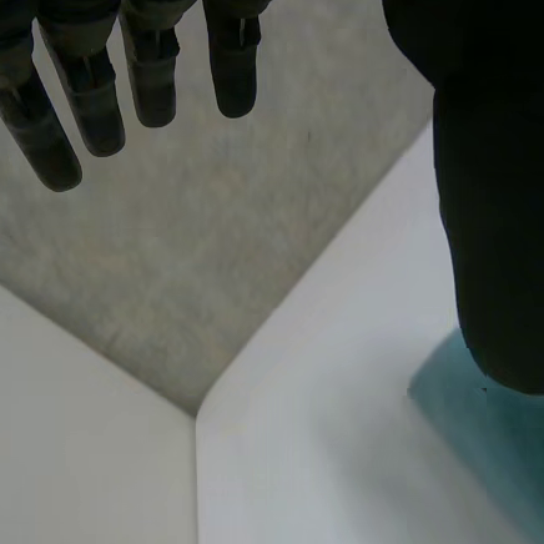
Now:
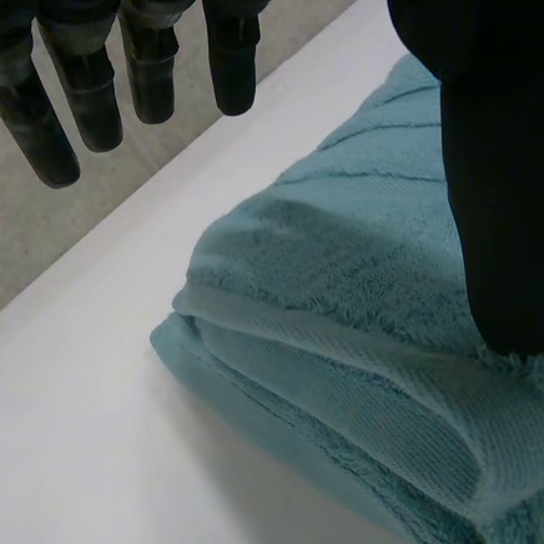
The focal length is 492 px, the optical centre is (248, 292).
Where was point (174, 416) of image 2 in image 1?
out of view
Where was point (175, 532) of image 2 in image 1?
out of view
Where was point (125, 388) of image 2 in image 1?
out of view
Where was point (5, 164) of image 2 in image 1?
[328, 82]
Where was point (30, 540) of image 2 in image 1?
out of view
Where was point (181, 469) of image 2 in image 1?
out of view
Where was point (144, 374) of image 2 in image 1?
out of view
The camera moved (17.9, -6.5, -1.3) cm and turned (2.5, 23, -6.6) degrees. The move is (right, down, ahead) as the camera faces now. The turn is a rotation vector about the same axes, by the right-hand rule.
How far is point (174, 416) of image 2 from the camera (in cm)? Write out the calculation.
In image 1: out of view, so can't triangulate
Depth by eye ≈ 22.1 cm
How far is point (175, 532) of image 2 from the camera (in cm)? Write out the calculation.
In image 1: out of view, so can't triangulate
Depth by eye ≈ 16.9 cm
